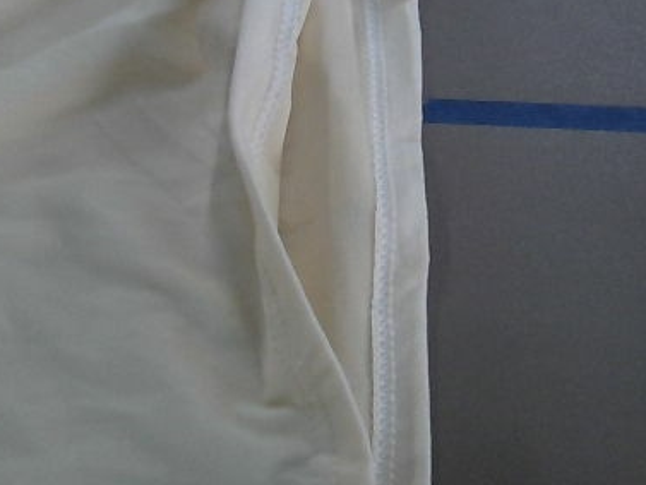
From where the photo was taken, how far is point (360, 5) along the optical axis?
0.297m

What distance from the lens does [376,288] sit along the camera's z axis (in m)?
0.257

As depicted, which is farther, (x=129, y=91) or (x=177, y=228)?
(x=129, y=91)

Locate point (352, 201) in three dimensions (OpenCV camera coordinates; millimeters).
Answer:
(10, -14, 265)

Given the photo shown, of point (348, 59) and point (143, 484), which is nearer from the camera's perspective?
point (143, 484)

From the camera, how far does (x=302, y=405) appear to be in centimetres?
24.8

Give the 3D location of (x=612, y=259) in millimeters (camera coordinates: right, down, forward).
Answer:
(97, 6, 260)

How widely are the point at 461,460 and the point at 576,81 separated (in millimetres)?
141

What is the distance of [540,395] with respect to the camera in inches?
9.77

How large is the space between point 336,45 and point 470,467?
6.01 inches

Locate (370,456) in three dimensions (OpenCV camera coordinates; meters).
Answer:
(0.015, 0.065, 0.240)

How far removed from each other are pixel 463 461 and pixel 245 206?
111 millimetres

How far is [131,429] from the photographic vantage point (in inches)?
9.86

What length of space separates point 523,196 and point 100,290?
147mm

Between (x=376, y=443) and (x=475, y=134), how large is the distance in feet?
0.374

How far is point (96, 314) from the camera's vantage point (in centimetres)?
26.5

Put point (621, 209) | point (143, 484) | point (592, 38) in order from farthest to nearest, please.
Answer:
point (592, 38) → point (621, 209) → point (143, 484)

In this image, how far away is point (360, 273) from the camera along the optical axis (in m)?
0.258

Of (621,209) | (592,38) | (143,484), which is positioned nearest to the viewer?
(143,484)

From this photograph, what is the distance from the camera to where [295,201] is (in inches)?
10.70

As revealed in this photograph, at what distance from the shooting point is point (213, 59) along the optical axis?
298 millimetres

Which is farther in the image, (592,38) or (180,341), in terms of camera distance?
(592,38)

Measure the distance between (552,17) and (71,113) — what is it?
181 mm
